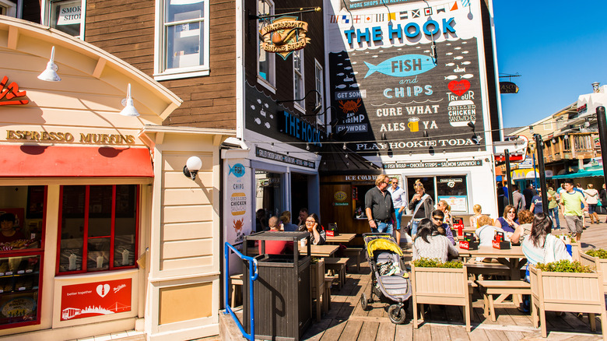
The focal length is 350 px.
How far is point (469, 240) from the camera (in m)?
5.879
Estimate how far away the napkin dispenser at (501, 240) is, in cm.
553.9
